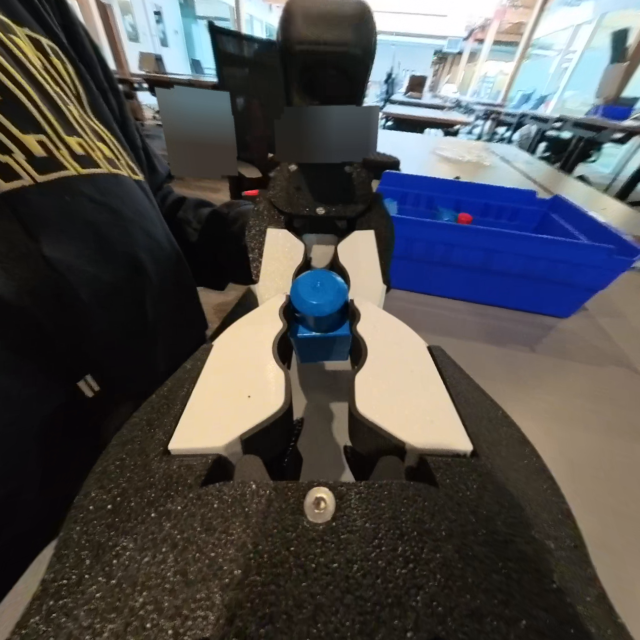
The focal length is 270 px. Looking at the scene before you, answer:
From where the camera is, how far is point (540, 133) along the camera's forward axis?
3653 mm

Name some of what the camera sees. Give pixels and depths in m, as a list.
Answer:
- blue bin (519, 263): 0.309 m

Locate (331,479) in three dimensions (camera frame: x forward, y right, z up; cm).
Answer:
(19.1, 0.8, -11.4)

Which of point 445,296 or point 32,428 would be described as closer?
point 32,428

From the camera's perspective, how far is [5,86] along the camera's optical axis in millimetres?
137

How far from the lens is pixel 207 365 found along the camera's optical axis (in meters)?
0.08

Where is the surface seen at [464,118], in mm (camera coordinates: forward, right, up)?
(2360, 1273, 1774)

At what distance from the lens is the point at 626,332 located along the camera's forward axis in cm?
34.3

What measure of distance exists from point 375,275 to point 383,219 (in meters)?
0.04

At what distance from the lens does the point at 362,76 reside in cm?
12.5

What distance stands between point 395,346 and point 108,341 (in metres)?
0.18

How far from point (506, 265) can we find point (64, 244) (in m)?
0.40

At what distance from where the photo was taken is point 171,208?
0.975 ft

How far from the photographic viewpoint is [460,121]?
7.388 ft

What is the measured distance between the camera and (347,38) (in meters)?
0.11

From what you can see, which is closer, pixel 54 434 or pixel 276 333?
pixel 276 333

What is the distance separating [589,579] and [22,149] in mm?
256

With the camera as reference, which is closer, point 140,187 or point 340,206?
point 340,206
